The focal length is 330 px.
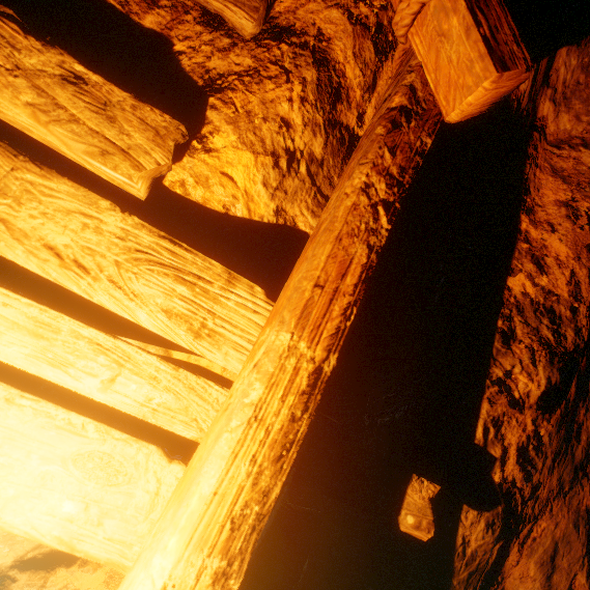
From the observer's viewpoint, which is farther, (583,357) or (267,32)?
(583,357)

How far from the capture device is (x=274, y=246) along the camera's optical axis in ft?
4.15

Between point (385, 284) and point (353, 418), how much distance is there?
1.62ft

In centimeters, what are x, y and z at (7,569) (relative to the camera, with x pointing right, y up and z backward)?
(-99, -95, -115)

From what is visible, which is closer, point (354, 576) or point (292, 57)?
point (292, 57)

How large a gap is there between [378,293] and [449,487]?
870mm

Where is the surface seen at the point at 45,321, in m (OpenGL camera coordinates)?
(-0.58, -0.06, -0.79)

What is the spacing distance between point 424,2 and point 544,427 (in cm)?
166

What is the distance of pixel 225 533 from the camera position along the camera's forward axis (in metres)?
0.57

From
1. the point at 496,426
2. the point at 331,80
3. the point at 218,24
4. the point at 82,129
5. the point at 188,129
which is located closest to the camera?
the point at 82,129

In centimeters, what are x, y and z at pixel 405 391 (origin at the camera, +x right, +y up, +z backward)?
(44, -38, -129)

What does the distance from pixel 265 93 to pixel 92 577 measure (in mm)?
1804

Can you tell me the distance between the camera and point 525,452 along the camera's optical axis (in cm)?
141

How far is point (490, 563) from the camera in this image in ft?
4.76

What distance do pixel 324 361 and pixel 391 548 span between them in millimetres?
1102

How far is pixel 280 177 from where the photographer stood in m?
1.18

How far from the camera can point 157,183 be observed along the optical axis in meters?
1.05

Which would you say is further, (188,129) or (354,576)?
(354,576)

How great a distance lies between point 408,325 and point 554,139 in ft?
4.51

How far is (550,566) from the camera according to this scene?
158 cm

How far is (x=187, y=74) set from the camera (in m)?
1.14

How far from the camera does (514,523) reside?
1444 mm

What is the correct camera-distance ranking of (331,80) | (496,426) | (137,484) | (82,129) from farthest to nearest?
(496,426), (331,80), (82,129), (137,484)
